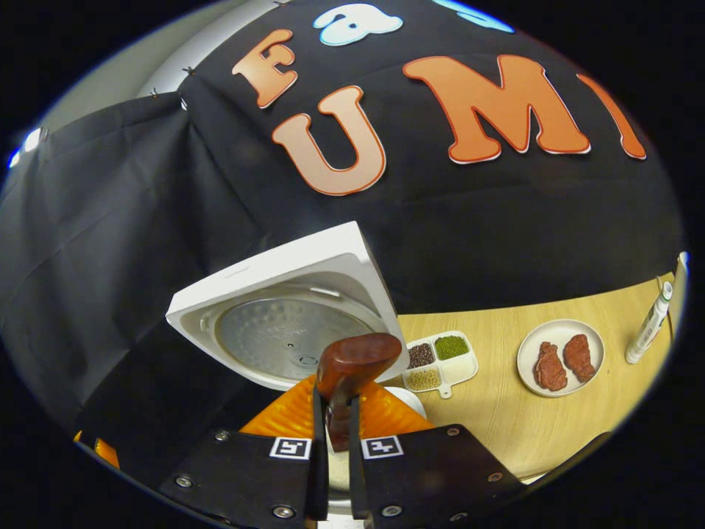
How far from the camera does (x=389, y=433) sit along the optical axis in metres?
0.072

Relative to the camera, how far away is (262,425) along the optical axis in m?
0.071

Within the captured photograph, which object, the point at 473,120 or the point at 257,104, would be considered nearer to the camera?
the point at 473,120

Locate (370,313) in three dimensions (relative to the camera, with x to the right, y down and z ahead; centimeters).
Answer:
(1.4, 4.3, 17.8)

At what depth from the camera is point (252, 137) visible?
22.63 inches

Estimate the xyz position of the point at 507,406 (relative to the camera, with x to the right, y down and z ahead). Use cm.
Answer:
(29.0, 28.6, 28.0)

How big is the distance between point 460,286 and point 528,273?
20.9cm

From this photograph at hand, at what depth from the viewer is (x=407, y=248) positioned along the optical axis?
62.0 cm

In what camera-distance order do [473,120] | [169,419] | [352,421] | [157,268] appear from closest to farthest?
[352,421]
[473,120]
[169,419]
[157,268]

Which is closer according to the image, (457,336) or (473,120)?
(473,120)

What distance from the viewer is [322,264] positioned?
139 millimetres

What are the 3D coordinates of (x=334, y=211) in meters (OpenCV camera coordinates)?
(-0.049, -0.171, 0.648)

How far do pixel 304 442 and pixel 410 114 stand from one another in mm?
575

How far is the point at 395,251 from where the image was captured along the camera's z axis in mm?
646

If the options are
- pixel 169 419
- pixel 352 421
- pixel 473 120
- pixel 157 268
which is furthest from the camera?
pixel 157 268

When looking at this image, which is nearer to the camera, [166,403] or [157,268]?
[166,403]

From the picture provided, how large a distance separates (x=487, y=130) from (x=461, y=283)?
45.6cm

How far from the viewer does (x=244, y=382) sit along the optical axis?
2.564ft

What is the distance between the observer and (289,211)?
0.713m

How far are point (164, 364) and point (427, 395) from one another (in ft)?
2.600

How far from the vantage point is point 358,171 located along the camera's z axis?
0.543m

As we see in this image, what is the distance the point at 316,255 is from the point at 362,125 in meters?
0.480

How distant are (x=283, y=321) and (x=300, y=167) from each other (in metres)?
0.548
